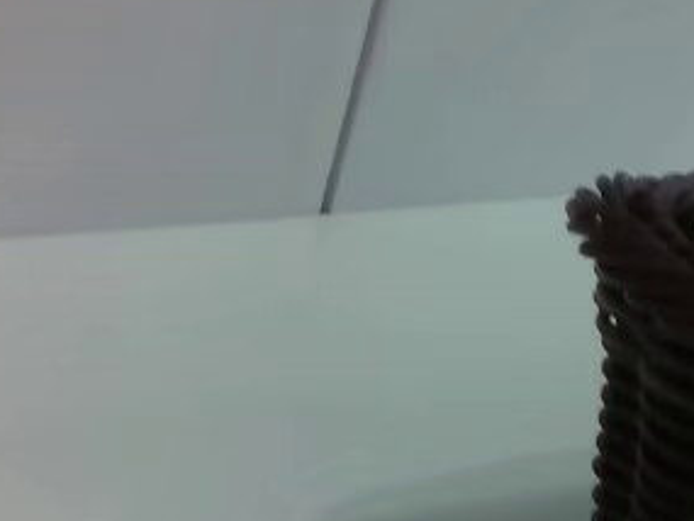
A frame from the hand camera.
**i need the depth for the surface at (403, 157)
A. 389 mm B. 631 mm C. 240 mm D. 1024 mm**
B. 631 mm

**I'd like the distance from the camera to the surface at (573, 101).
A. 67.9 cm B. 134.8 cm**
A. 67.9 cm

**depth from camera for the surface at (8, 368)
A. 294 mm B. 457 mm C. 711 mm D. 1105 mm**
B. 457 mm

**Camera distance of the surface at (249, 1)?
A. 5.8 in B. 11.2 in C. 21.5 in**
C. 21.5 in

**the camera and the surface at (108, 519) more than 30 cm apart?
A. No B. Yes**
B. Yes

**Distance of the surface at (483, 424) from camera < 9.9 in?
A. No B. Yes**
A. No

